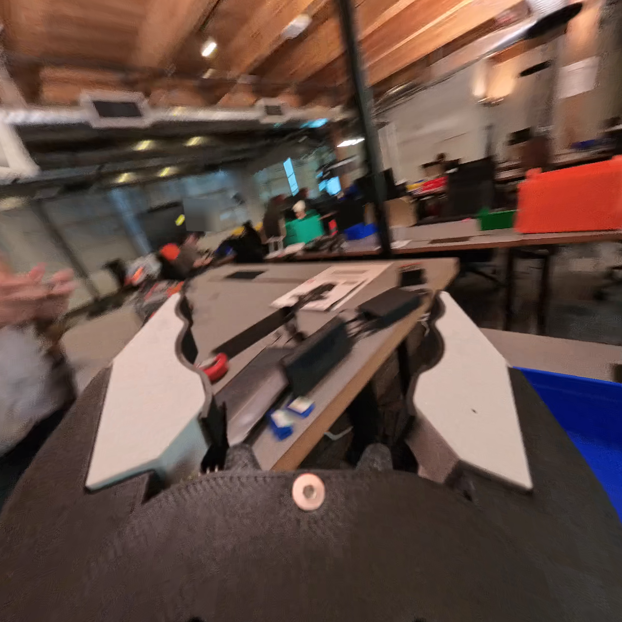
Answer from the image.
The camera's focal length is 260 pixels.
> Camera distance of point (145, 129)? Give it in centimetres. No need to be exact. Digits only.
389
> Camera distance of point (113, 616)? Give it in centimetres. No need to be exact. Digits only.
4
> Camera distance of point (249, 368)? Give it in centimetres. No need to be exact. Digits only.
42
> Camera distance of point (118, 156)? Give it in centimetres. No need to be exact. Digits only.
447
> Camera distance of point (467, 17)? Give it in centimetres. No need to be exact. Digits only.
456
